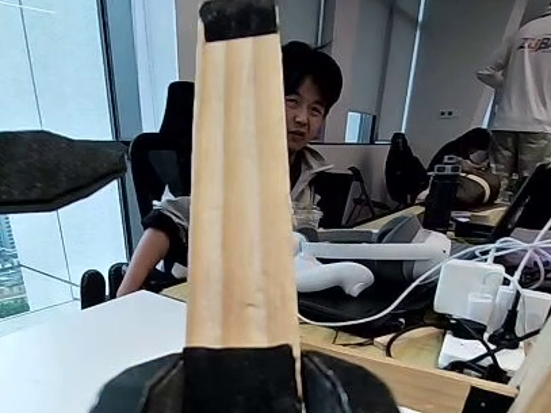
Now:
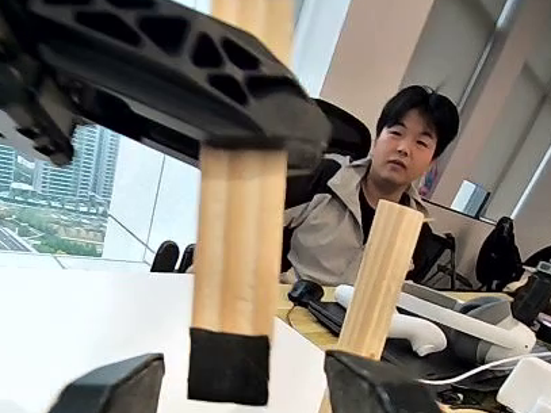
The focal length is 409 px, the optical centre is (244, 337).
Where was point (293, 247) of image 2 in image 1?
hidden
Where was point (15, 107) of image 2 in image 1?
moved
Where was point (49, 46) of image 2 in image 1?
moved
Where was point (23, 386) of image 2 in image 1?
out of view
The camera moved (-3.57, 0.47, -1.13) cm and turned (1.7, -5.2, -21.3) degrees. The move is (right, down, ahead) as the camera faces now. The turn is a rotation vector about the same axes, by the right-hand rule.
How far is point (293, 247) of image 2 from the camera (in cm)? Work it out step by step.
Match in image 1: hidden, so can't triangulate
Estimated depth ≈ 118.7 cm
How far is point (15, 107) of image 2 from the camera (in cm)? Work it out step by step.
Match in image 1: it moved, so can't triangulate
Estimated depth ≈ 9.7 cm
